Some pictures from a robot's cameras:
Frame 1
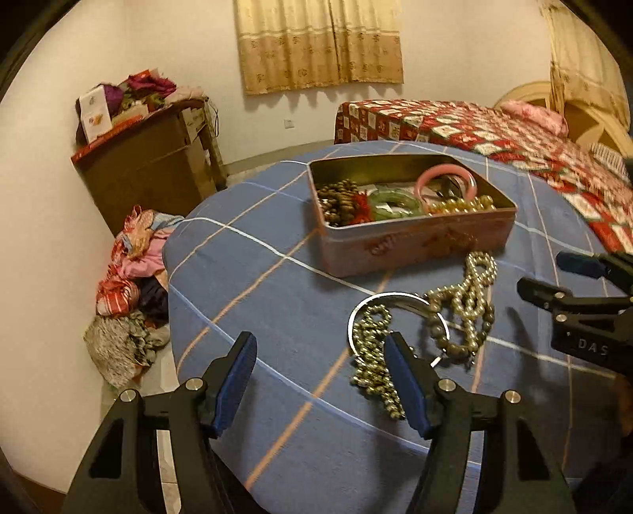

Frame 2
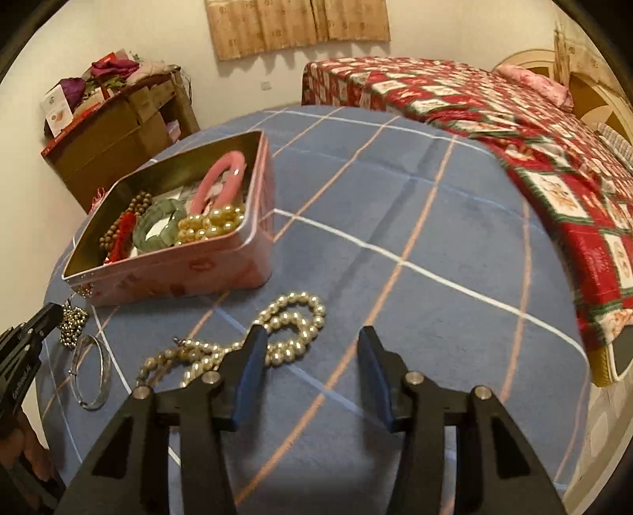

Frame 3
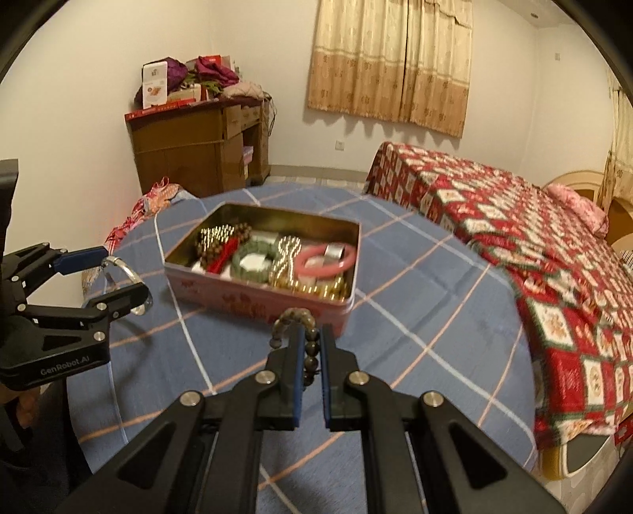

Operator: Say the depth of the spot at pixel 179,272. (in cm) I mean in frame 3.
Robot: 22
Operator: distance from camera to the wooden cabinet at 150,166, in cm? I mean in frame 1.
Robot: 84
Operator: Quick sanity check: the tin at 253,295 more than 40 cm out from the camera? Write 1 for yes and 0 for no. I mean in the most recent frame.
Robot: 0
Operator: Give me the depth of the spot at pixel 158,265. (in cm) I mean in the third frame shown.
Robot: 28
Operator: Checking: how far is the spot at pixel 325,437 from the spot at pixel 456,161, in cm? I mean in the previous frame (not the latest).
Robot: 26
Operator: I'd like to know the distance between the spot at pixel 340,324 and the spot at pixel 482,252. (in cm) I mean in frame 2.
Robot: 11
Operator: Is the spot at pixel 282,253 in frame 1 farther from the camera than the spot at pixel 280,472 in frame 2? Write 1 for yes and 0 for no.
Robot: 1
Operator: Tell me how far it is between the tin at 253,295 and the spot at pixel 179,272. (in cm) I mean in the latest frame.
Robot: 8
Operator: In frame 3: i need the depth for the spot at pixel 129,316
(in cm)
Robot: 21
